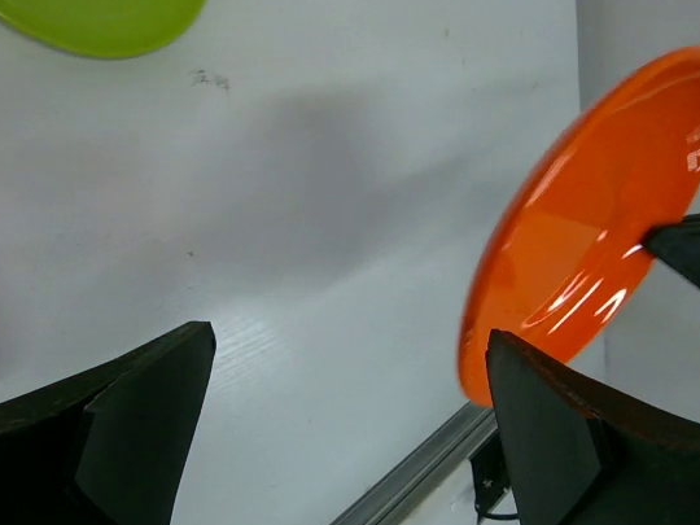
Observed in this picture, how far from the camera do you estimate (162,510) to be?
116mm

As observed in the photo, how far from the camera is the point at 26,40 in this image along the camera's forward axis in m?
0.27

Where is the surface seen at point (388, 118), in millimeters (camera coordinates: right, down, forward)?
(34, -127, 453)

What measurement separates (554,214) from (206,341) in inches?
5.49

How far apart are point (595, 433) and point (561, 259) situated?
0.16 metres

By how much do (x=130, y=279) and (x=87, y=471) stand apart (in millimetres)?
250

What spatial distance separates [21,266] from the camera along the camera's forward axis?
277mm

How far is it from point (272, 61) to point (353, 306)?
206 millimetres

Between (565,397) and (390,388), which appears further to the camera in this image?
(390,388)

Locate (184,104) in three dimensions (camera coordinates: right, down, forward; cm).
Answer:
(-10.5, -10.0, 32.9)

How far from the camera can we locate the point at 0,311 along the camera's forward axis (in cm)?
27.2

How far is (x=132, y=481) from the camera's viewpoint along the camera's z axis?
0.333ft

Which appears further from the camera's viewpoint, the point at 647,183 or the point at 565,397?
the point at 647,183

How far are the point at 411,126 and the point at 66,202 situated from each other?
0.30 meters

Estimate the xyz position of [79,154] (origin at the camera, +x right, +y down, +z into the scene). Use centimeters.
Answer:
(-15.2, -6.0, 29.1)

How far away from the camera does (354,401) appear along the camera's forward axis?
461 millimetres

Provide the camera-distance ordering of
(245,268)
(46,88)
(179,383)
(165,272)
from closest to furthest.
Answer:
(179,383) < (46,88) < (165,272) < (245,268)

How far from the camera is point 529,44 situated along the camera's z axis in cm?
60.1

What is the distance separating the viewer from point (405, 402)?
20.12 inches

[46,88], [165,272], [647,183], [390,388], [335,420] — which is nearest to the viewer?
[647,183]

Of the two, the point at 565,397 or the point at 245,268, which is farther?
the point at 245,268

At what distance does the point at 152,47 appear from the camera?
0.980 ft

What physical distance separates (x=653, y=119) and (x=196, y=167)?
262 mm
